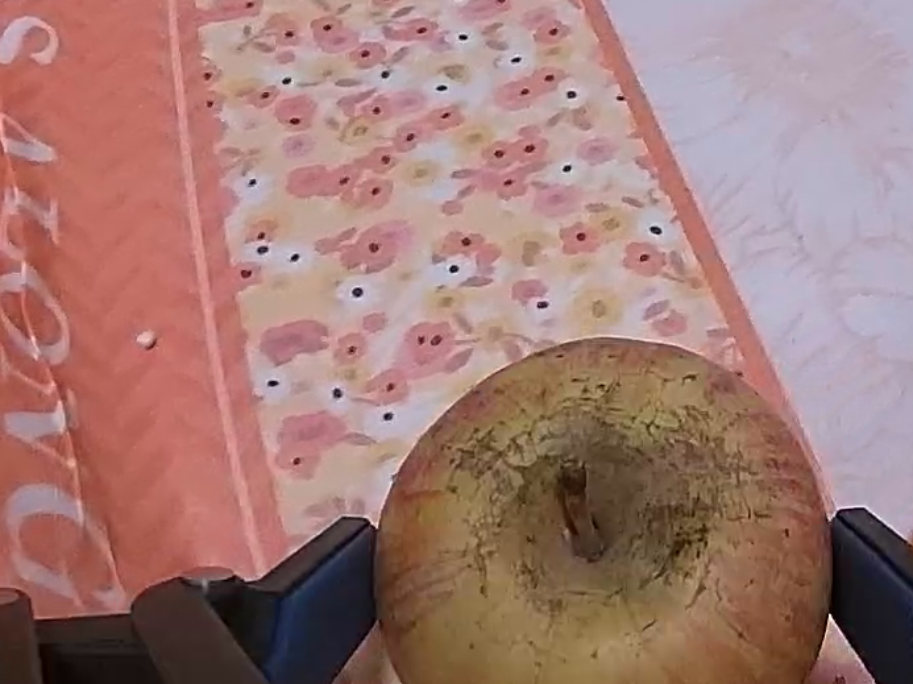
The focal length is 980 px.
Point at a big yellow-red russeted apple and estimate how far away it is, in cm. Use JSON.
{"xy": [604, 571], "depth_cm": 12.0}
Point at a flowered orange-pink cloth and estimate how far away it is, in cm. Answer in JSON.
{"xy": [386, 136], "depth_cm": 23.1}
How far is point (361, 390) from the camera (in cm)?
19.9
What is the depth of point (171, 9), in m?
0.24
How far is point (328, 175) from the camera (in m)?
0.22
